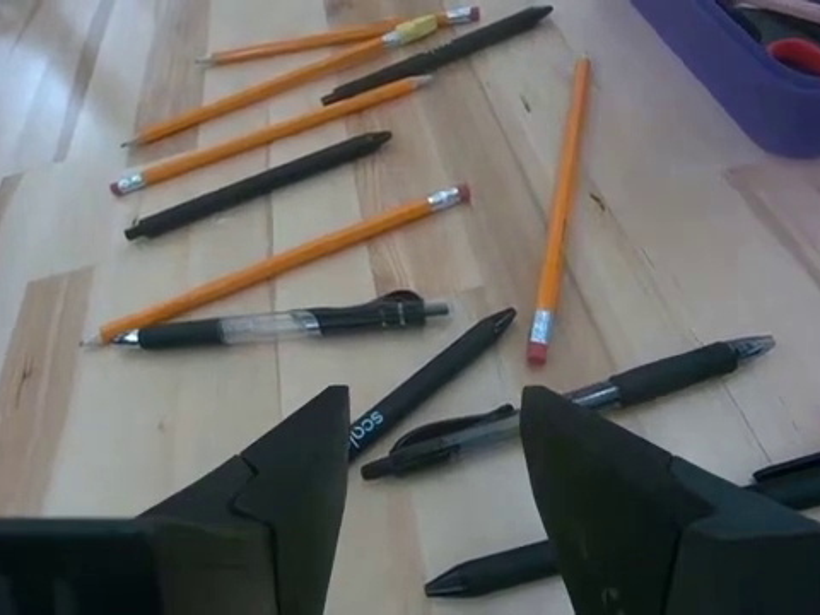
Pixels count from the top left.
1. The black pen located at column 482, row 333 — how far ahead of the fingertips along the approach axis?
~9.2 centimeters
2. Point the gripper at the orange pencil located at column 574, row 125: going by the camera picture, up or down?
Up
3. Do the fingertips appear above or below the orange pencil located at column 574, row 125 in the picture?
Below
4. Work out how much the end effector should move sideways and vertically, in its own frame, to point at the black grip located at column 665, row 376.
8.1 centimeters right, 2.8 centimeters down
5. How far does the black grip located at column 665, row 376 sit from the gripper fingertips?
~10.8 centimeters
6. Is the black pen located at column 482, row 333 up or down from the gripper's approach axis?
Down
